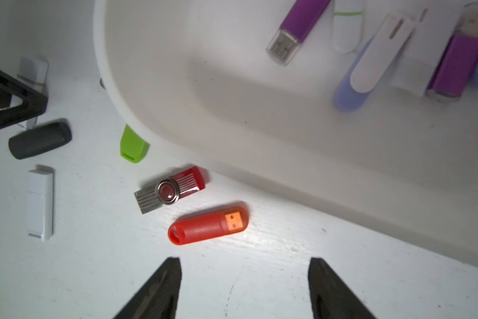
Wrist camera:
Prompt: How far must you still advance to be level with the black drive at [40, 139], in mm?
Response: 85

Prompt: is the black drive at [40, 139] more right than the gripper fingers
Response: No

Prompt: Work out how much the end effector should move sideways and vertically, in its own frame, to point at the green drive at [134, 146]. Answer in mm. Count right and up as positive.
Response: [-78, 26]

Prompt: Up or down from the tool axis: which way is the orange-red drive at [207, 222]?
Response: down

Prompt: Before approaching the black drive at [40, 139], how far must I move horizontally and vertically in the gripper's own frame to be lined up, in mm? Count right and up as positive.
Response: [-160, 25]

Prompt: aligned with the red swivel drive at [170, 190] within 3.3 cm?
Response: No

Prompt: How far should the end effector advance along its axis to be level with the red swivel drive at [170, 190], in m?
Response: 0.058

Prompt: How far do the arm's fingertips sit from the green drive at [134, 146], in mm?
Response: 110

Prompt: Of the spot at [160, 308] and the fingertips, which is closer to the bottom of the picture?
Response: The spot at [160, 308]

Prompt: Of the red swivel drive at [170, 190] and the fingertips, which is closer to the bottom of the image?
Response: The fingertips

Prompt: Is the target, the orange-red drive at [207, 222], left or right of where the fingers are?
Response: left

